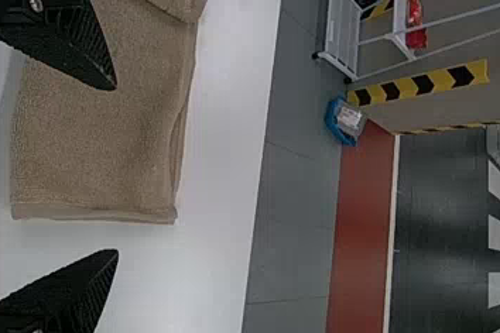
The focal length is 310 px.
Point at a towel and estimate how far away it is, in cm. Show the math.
Pixel: (98, 140)
Opposite edges: (19, 97), (186, 119)
Apparent size = √((186 − 19)² + (119 − 97)²) = 168 px
True size ≈ 16.6 cm
Depth = focal length × true size ÷ apparent size = 310 × 16.6 ÷ 168 = 30.6 cm
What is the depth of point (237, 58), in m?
0.44
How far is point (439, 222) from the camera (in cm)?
343.9
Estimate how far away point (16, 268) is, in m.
0.26
